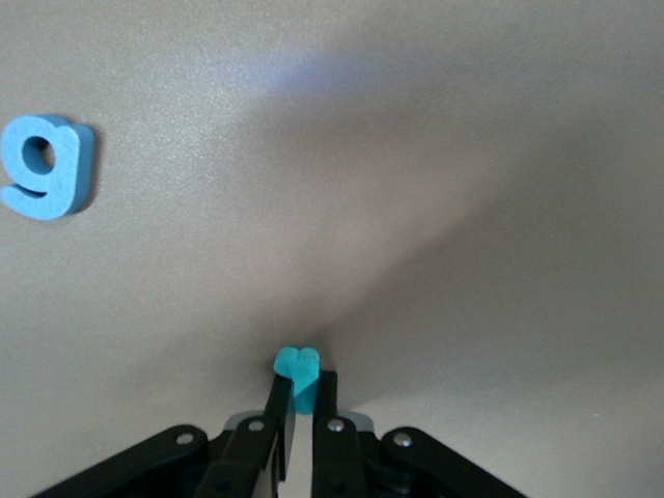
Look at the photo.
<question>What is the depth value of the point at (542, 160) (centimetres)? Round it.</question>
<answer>Close to 13 centimetres.</answer>
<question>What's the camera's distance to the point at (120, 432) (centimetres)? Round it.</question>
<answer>17 centimetres or so.</answer>
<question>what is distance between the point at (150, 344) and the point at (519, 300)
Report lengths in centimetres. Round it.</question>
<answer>It's about 14 centimetres.</answer>
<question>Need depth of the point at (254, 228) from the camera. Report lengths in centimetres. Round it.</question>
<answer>Roughly 14 centimetres from the viewpoint.</answer>
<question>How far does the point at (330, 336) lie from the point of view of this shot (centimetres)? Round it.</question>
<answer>That's 15 centimetres.</answer>
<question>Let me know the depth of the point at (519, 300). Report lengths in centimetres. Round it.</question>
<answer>That's 15 centimetres.</answer>
